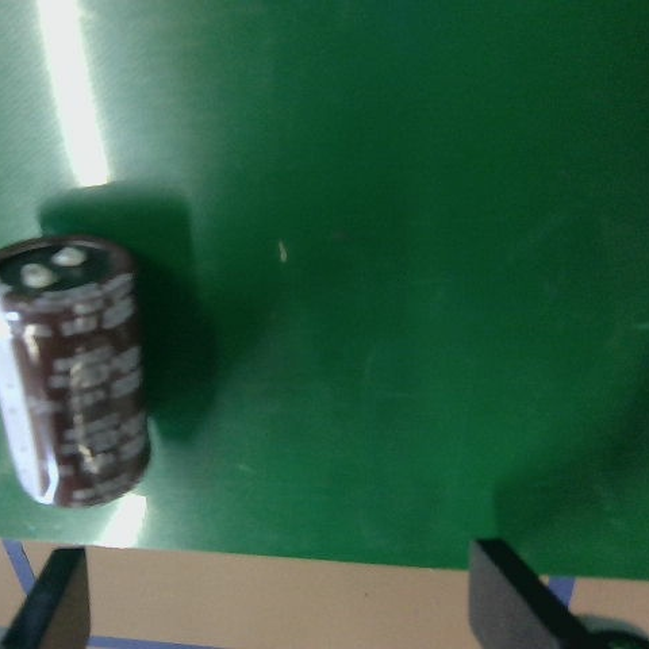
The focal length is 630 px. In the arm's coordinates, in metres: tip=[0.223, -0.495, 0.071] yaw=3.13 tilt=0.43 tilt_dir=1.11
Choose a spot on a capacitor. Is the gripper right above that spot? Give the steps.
Capacitor: at (57, 304)
Going straight down, the gripper lands at: (276, 547)
Offset right in the picture: about -0.036 m
Offset up in the picture: about 0.080 m
Picture right, in the arm's axes = (cos(yaw), sin(yaw)) = (cos(3.13), sin(3.13)) = (-1.000, 0.012)
Picture up, in the arm's axes = (-sin(yaw), cos(yaw)) = (-0.012, -1.000)
Move = offset right * picture right + offset up * picture up = -0.036 * (-1.000, 0.012) + 0.080 * (-0.012, -1.000) = (0.035, -0.080) m
Goal = tip + move = (0.223, -0.495) + (0.035, -0.080) = (0.258, -0.575) m
Distance to move = sqrt(0.035^2 + (-0.080)^2) = 0.087 m
Lined up (within 0.02 m)? 0.087 >= 0.02, so no
